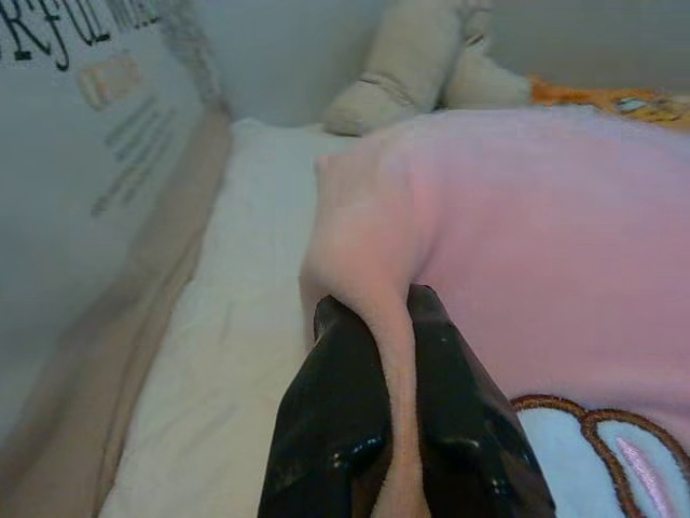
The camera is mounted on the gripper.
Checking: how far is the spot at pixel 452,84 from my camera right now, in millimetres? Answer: About 1005 mm
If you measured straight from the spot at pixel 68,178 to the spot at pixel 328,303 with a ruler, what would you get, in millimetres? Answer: About 392 mm
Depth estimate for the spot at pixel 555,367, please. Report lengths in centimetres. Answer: About 10.4 cm
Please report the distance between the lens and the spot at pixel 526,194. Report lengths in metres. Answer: About 0.132 m
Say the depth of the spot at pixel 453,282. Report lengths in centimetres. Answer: About 11.7 cm
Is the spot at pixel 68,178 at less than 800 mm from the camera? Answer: Yep
